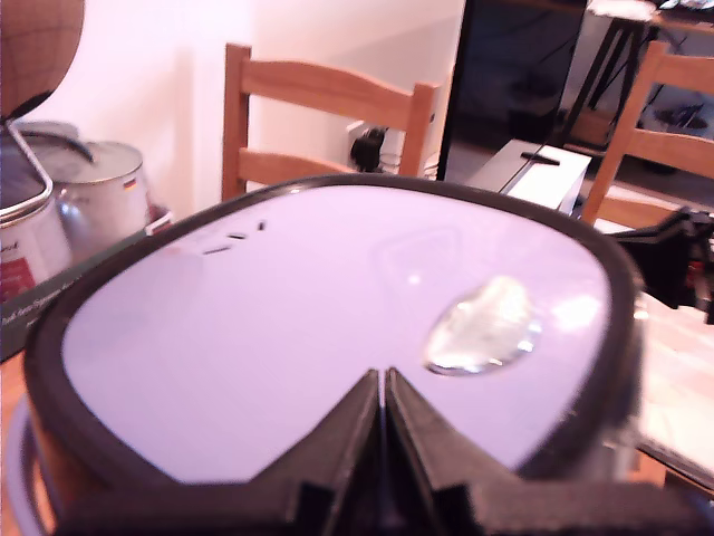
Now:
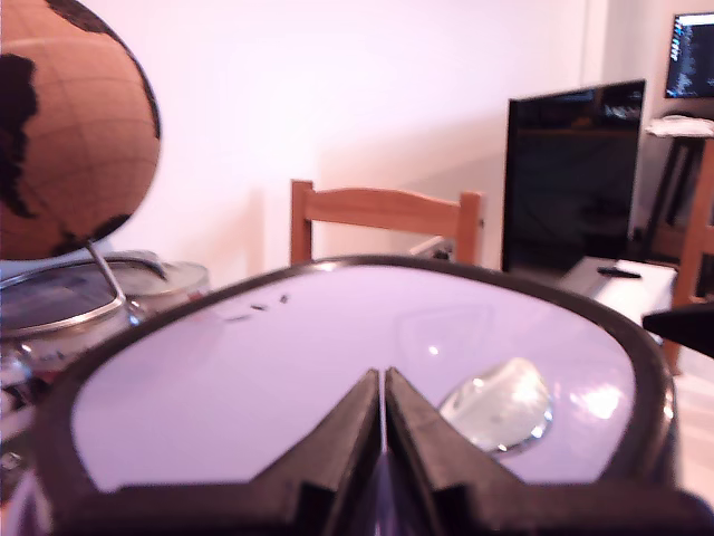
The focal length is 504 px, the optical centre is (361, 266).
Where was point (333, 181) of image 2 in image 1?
[270, 46]
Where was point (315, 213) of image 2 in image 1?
[252, 86]
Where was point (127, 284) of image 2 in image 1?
[51, 167]
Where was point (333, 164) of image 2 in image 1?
[270, 26]
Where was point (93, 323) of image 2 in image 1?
[21, 216]
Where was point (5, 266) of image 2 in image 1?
out of view
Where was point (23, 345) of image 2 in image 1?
out of view
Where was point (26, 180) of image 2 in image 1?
out of view
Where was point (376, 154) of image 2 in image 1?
[318, 16]
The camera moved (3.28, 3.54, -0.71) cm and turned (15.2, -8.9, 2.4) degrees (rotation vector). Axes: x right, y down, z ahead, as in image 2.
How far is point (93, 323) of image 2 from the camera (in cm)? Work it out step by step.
Same point in image 1: (21, 216)
Lens distortion: small
Corrected for the turn = (21, 216) rotated by (-15.2, 8.9, -2.4) degrees = (123, 361)
Disparity in y = 361 - 323 = 38 px
Pixels from centre = 361 - 266 = 95 px
Depth = (focal length * move down - pixels from centre * move ahead) / disparity = (504 * 3.54 - 95 * (-0.71)) / 38 = (1784.16 - (-67.45)) / 38 = 1851.61 / 38 = 48.7 cm
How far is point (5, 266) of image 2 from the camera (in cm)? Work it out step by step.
Same point in image 1: out of view, so can't triangulate
Estimated depth ≈ 57.7 cm
